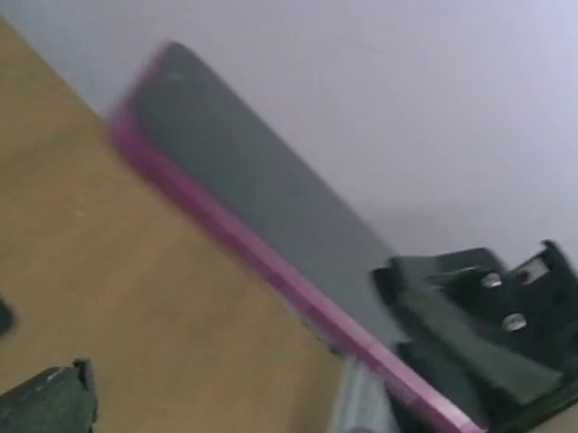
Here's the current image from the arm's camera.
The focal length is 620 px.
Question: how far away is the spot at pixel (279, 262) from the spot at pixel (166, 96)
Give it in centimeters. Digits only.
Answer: 5.3

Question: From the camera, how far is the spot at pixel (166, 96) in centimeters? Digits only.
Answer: 16.5

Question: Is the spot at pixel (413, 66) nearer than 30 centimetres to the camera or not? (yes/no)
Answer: No

